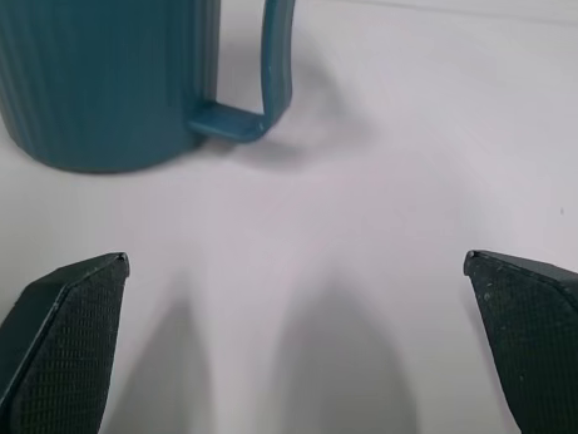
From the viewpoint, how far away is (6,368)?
57 millimetres

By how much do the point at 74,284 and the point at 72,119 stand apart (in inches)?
3.50

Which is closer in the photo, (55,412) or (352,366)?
(55,412)

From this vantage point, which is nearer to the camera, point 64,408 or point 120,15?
point 64,408

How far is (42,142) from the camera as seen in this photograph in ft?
0.500

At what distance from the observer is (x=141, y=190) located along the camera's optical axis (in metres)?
0.162

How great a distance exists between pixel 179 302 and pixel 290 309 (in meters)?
0.030

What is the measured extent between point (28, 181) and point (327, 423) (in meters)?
0.124

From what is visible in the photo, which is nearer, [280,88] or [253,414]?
[253,414]

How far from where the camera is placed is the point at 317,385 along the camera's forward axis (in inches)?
4.61

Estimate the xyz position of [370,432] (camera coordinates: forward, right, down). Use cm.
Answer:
(11.0, 1.8, 4.8)

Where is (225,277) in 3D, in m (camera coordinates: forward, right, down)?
(0.138, -0.018, 0.017)

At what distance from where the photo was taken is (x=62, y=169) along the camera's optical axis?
0.542 ft

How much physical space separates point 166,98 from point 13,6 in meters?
0.047

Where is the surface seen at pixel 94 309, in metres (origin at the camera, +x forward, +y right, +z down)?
(0.079, -0.032, 0.015)

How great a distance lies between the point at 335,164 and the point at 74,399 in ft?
0.433

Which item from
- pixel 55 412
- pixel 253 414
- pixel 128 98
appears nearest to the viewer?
pixel 55 412

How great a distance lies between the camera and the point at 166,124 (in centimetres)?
16.1

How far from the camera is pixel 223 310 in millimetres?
129

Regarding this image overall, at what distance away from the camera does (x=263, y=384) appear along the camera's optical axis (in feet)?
0.379

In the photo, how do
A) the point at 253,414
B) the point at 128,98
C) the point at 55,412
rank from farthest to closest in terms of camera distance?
1. the point at 128,98
2. the point at 253,414
3. the point at 55,412

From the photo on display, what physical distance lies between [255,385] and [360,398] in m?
0.025

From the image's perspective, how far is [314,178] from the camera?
6.91 inches
